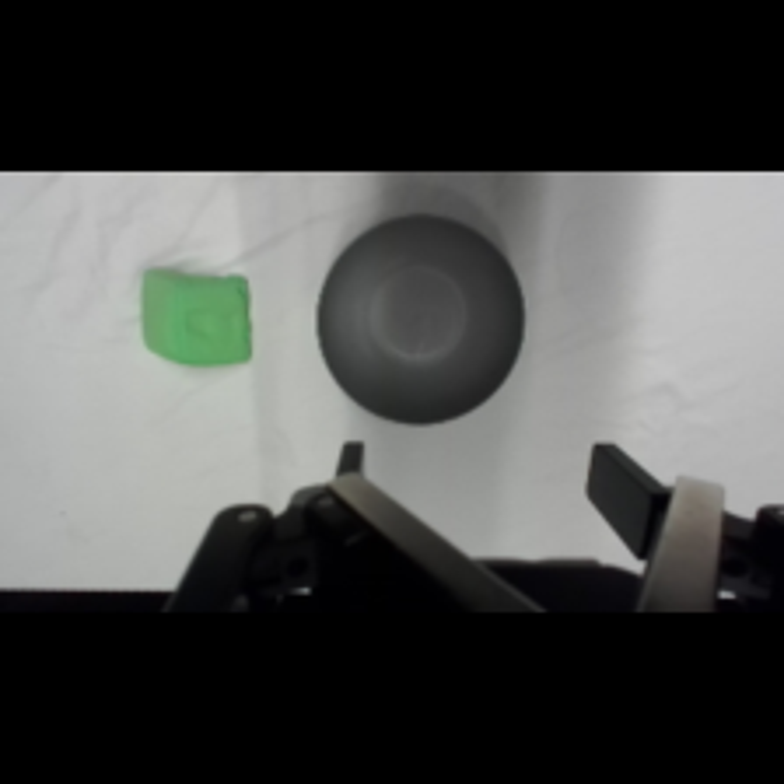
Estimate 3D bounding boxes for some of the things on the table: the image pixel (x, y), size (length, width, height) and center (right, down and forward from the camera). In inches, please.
1. green block: [187, 320]; [3.6, 3.3, 1.8]; [-7.2, -2.7, 15.7] in
2. dark gray bowl: [421, 320]; [6.9, 6.8, 1.9]; [1.0, -2.5, 15.6] in

